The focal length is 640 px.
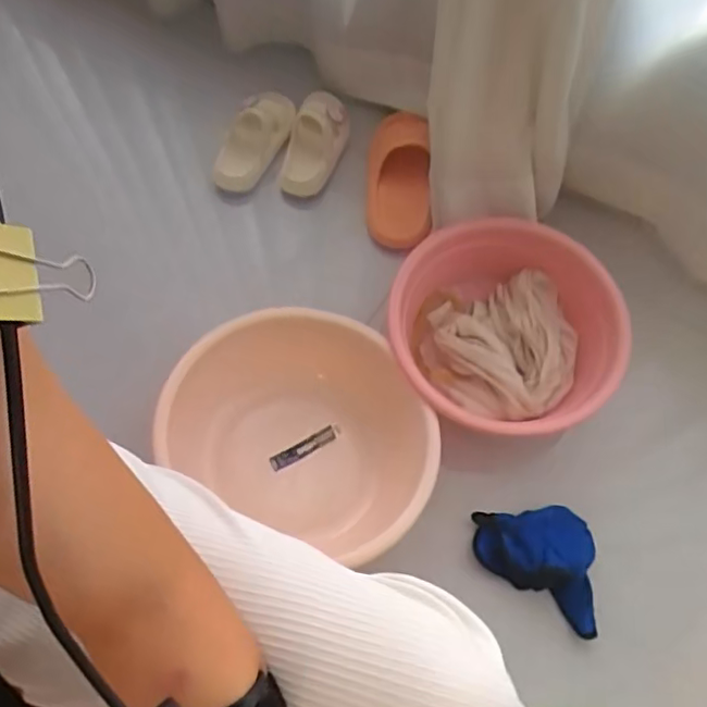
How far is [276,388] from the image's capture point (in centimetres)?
83.8

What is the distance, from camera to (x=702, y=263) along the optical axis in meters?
0.94

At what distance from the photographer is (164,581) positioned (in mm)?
315

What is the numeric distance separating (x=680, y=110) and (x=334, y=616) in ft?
2.39

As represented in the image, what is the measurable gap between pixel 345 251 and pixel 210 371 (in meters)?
0.31

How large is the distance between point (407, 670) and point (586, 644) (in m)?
0.53

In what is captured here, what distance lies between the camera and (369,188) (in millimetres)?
990

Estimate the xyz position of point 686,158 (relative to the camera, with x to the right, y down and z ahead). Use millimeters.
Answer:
(428, -251, 819)

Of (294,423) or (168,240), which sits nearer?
(294,423)

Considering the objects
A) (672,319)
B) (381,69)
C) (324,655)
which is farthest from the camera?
(672,319)

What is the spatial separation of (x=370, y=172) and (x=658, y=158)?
40.1 centimetres

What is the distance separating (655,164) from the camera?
2.741ft

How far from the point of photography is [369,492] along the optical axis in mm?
816

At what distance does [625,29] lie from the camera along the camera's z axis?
72.4 cm

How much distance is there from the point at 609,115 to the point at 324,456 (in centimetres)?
56.4

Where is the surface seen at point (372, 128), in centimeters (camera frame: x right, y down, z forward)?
(2.9, -34.7, 98.6)

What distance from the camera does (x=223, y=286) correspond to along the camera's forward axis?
175.1 cm

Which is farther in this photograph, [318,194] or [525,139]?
[318,194]

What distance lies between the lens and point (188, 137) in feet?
4.62

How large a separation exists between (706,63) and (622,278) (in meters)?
0.37

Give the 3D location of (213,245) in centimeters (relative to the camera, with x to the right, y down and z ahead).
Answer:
(-36.1, -28.0, 164.9)

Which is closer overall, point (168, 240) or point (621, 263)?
point (621, 263)

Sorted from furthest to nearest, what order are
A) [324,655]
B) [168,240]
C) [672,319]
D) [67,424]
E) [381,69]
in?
[168,240], [672,319], [381,69], [324,655], [67,424]
